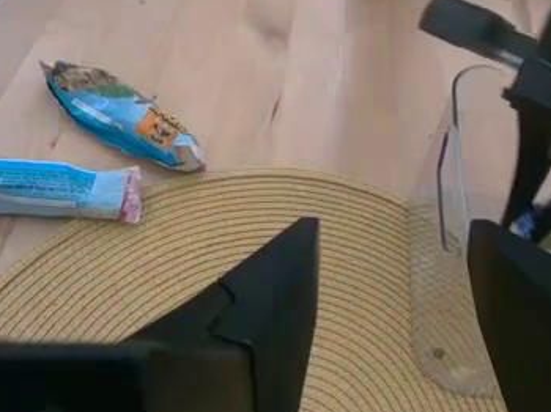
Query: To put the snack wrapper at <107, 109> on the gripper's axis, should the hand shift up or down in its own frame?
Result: Down.
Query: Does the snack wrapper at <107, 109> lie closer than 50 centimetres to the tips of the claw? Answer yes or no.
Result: Yes.
